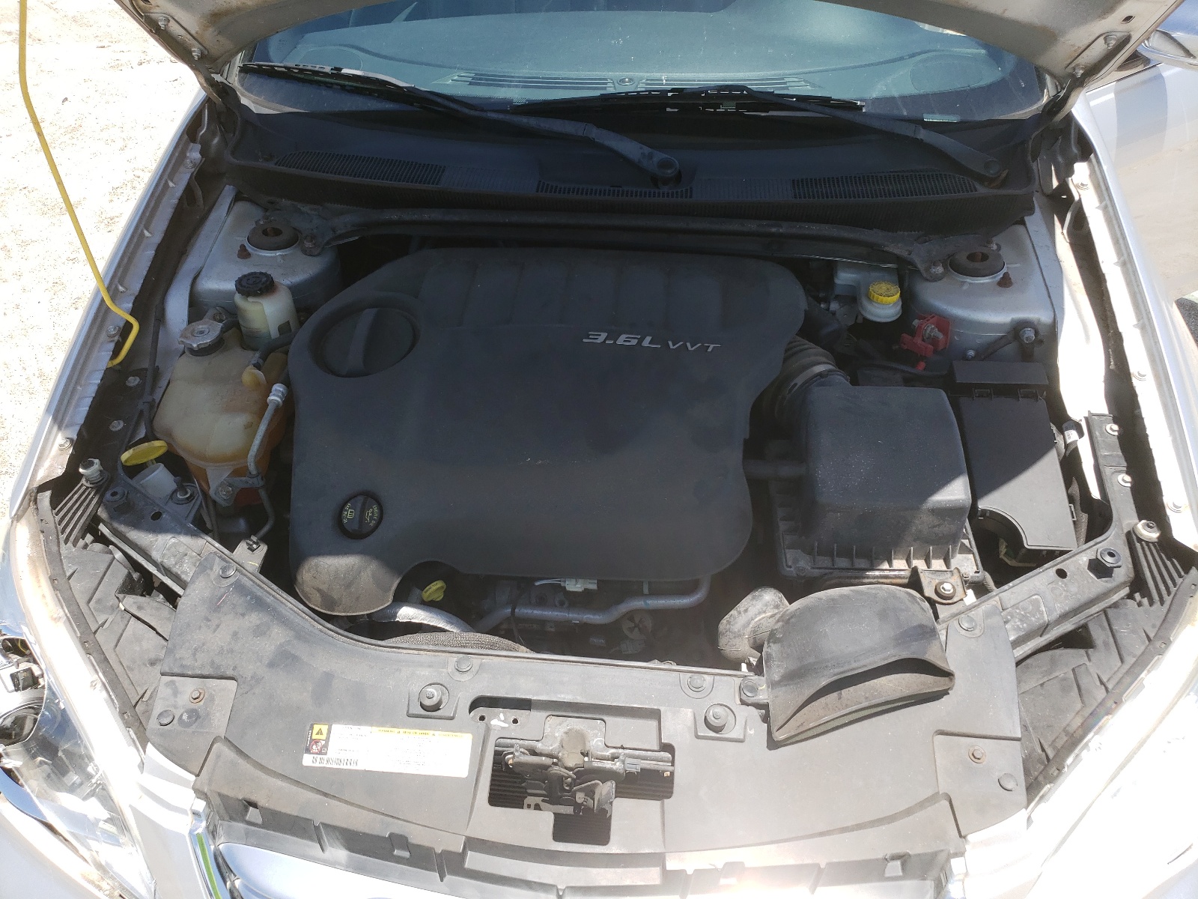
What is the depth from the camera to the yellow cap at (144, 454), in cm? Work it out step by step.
Edge pixels: (121, 462), (166, 443)
Real span across the view: about 6.4 cm
Span in pixels = sqrt((166 - 121)^2 + (462 - 443)^2) = 49 px
Focal length: about 900 px
Depth = focal length * real span / span in pixels = 900 * 6.4 / 49 = 117.6 cm
